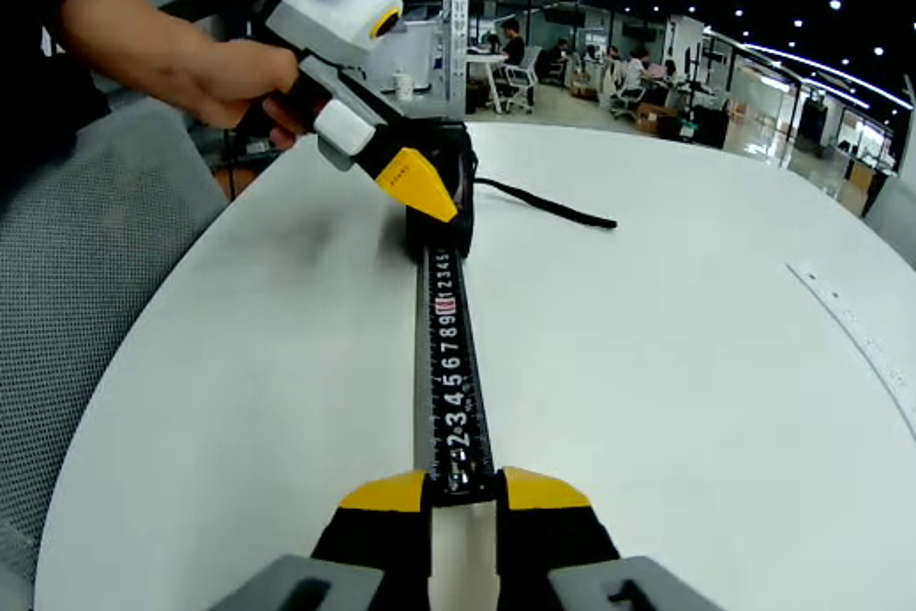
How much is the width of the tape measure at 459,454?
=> 2.4 centimeters
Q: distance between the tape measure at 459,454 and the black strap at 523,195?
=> 25.4 centimeters
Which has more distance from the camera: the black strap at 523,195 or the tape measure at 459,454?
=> the black strap
